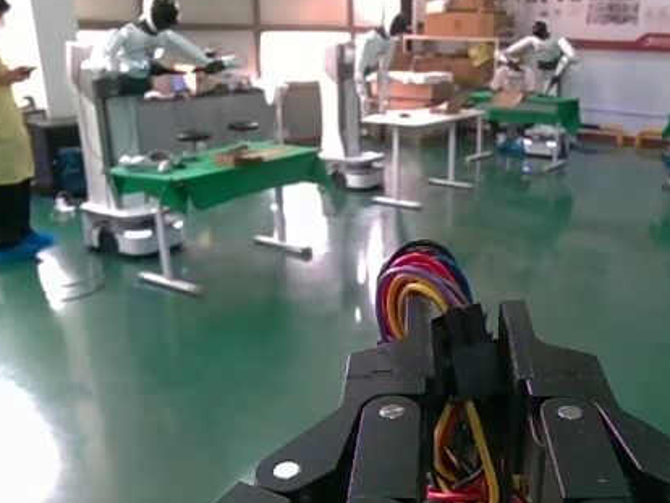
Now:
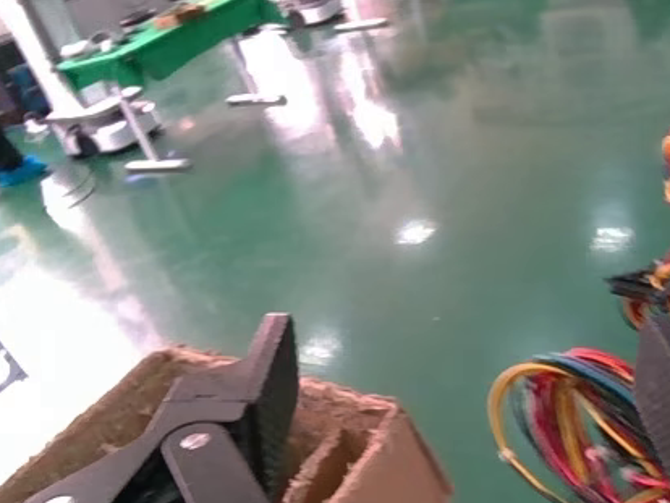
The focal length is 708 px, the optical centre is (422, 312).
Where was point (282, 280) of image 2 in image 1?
[259, 443]
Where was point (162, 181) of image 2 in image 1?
[168, 299]
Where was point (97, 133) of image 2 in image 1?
[122, 234]
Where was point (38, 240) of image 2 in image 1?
[28, 323]
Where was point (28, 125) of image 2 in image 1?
[58, 202]
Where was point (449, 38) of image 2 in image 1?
[471, 232]
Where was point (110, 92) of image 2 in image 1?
[148, 202]
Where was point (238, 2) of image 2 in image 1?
[294, 159]
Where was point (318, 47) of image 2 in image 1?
[350, 209]
